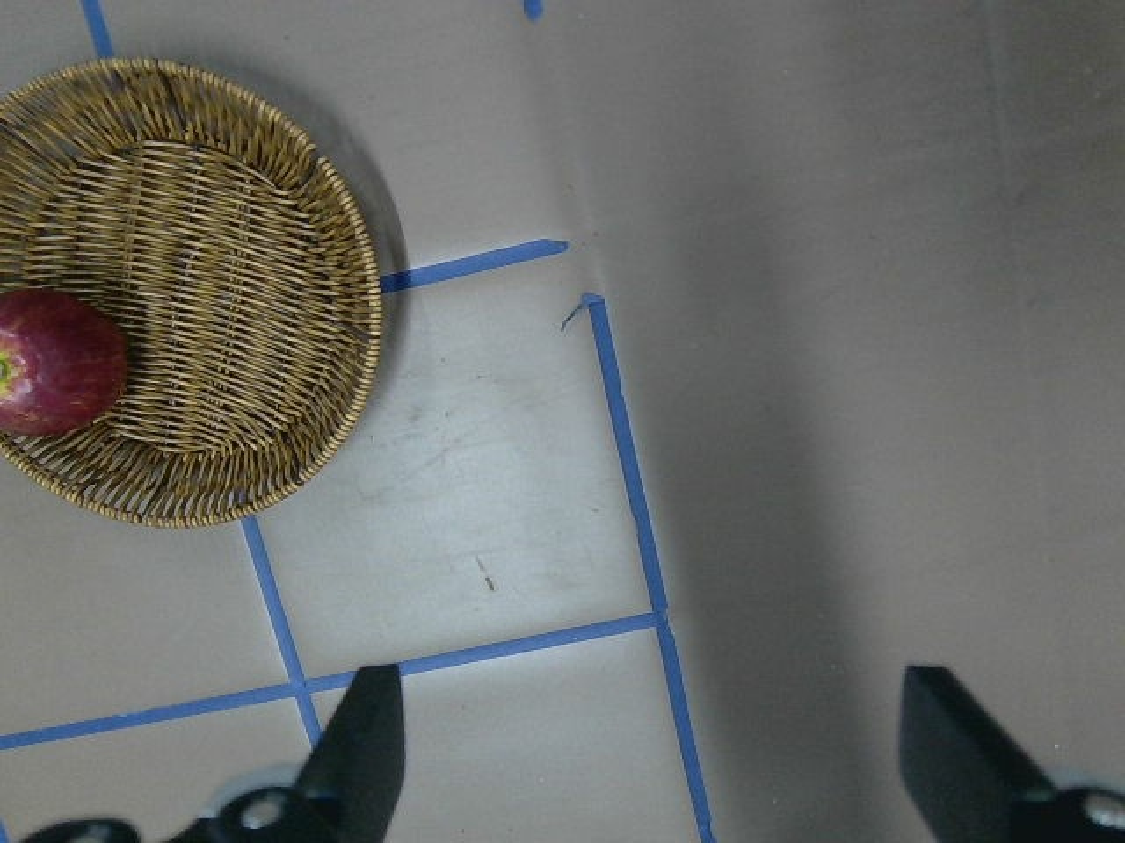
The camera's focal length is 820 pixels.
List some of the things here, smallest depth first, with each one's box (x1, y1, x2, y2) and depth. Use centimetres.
1. red apple: [0, 288, 127, 436]; 42.0 cm
2. wicker basket: [0, 60, 381, 527]; 46.5 cm

